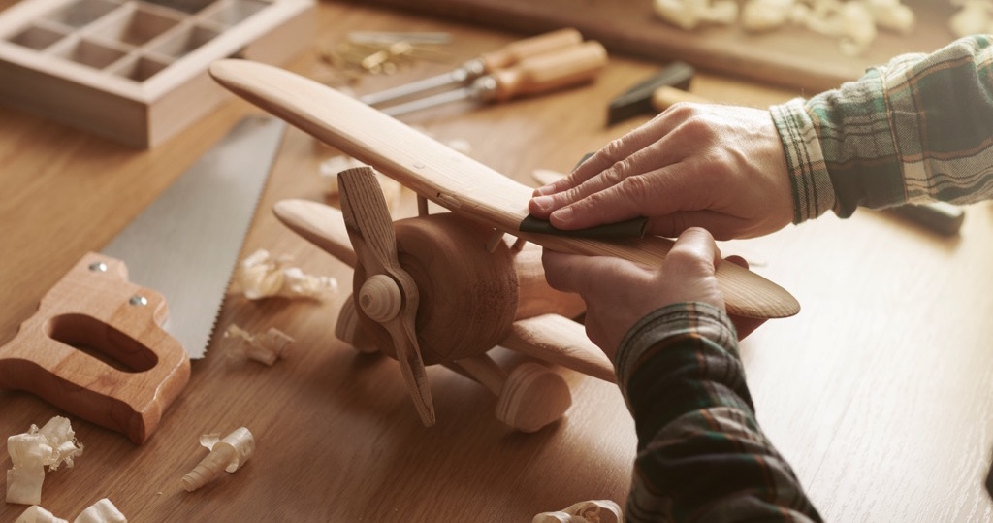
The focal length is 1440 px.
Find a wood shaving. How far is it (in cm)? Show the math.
Position in the image: (280, 278)
Endpoints: (239, 271), (336, 289)
Span in the image = sqrt((336 - 239)**2 + (289 - 271)**2) = 99 px
Real span ~ 6.8 cm
Depth = focal length * real span / span in the image = 1440 * 6.8 / 99 = 98.9 cm
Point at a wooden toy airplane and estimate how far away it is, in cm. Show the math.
Position in the image: (452, 254)
Endpoints: (213, 76), (789, 314)
Span in the image = sqrt((789 - 213)**2 + (314 - 76)**2) = 623 px
Real span ~ 36.7 cm
Depth = focal length * real span / span in the image = 1440 * 36.7 / 623 = 84.8 cm
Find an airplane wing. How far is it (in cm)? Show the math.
Position in the image: (456, 175)
Endpoints: (213, 68), (789, 314)
Span in the image = sqrt((789 - 213)**2 + (314 - 68)**2) = 626 px
Real span ~ 37.6 cm
Depth = focal length * real span / span in the image = 1440 * 37.6 / 626 = 86.5 cm
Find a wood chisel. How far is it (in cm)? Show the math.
Position in the image: (522, 79)
Endpoints: (384, 113), (605, 56)
Span in the image = sqrt((605 - 384)**2 + (113 - 56)**2) = 228 px
Real span ~ 19.0 cm
Depth = focal length * real span / span in the image = 1440 * 19.0 / 228 = 120.0 cm
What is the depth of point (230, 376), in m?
0.912
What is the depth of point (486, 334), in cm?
84.1
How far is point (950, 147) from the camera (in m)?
0.873
